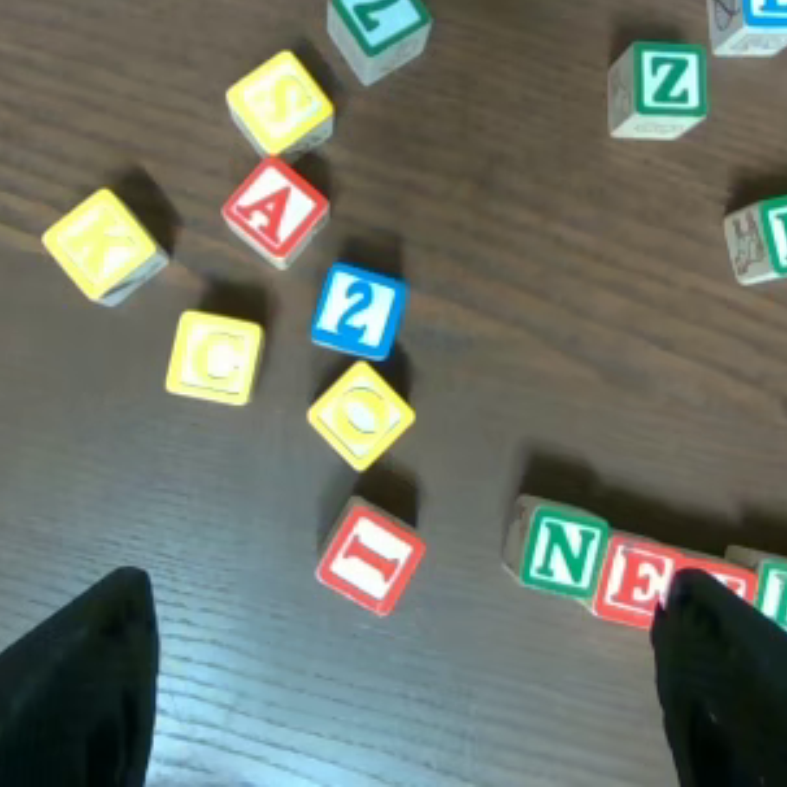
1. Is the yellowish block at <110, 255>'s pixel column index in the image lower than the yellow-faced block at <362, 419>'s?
Yes.
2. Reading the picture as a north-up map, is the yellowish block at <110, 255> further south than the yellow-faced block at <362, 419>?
No.
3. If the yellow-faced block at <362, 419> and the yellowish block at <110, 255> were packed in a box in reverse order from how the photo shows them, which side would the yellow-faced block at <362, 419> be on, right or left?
Left.
